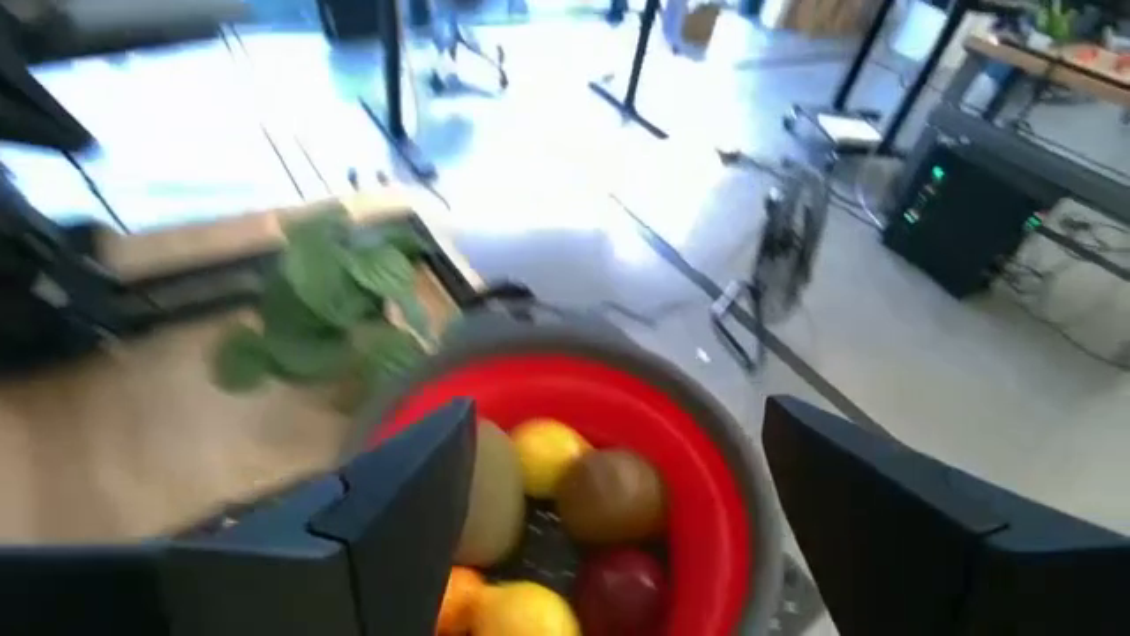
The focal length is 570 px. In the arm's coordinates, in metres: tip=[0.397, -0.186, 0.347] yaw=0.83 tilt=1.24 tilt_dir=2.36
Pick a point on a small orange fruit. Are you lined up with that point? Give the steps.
Small orange fruit: pixel (465, 582)
Spot straight below the gripper: below the image
Gap right in the image ≈ -0.038 m
Gap up in the image ≈ 0.043 m
Image right, in the arm's axes = (cos(yaw), sin(yaw)) = (cos(0.83), sin(0.83)) = (0.675, 0.738)
Image up, in the arm's axes = (-sin(yaw), cos(yaw)) = (-0.738, 0.675)
Move = gap right × image right + gap up × image up = -0.038 × (0.675, 0.738) + 0.043 × (-0.738, 0.675) = (-0.057, 0.001) m
New position = tip + move = (0.397, -0.186) + (-0.057, 0.001) = (0.340, -0.185) m
Length of the move = √((-0.057)² + 0.001²) = 0.057 m
Lined up (within 0.02 m)? 0.057 ≥ 0.02, so no
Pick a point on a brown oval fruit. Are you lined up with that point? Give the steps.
Brown oval fruit: pixel (610, 488)
Spot straight below the gripper: below the image
Gap right in the image ≈ 0.024 m
Gap up in the image ≈ 0.087 m
Image right, in the arm's axes = (cos(yaw), sin(yaw)) = (cos(0.83), sin(0.83)) = (0.675, 0.738)
Image up, in the arm's axes = (-sin(yaw), cos(yaw)) = (-0.738, 0.675)
Move = gap right × image right + gap up × image up = 0.024 × (0.675, 0.738) + 0.087 × (-0.738, 0.675) = (-0.048, 0.076) m
New position = tip + move = (0.397, -0.186) + (-0.048, 0.076) = (0.349, -0.110) m
Length of the move = √((-0.048)² + 0.076²) = 0.090 m
Lined up (within 0.02 m)? 0.090 ≥ 0.02, so no
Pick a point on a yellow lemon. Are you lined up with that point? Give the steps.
Yellow lemon: pixel (523, 610)
Spot straight below the gripper: below the image
Gap right in the image ≈ -0.013 m
Gap up in the image ≈ 0.033 m
Image right, in the arm's axes = (cos(yaw), sin(yaw)) = (cos(0.83), sin(0.83)) = (0.675, 0.738)
Image up, in the arm's axes = (-sin(yaw), cos(yaw)) = (-0.738, 0.675)
Move = gap right × image right + gap up × image up = -0.013 × (0.675, 0.738) + 0.033 × (-0.738, 0.675) = (-0.033, 0.013) m
New position = tip + move = (0.397, -0.186) + (-0.033, 0.013) = (0.364, -0.173) m
Length of the move = √((-0.033)² + 0.013²) = 0.035 m
Lined up (within 0.02 m)? 0.035 ≥ 0.02, so no
